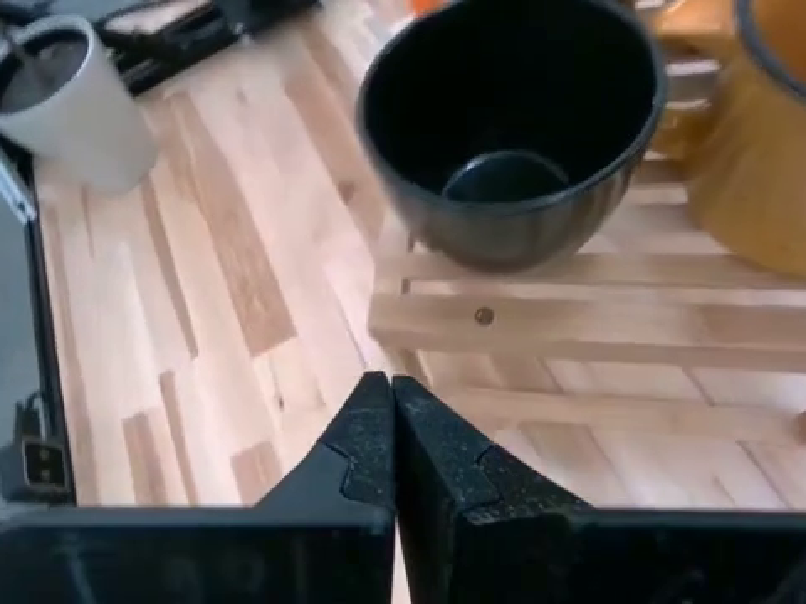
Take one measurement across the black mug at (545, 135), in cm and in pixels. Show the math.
Real size: about 9.9 cm
Endpoints: (360, 135), (652, 135)
Size in the image = 652 - 360 = 292 px
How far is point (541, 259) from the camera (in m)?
0.223
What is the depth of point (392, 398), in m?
0.093
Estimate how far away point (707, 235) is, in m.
0.251
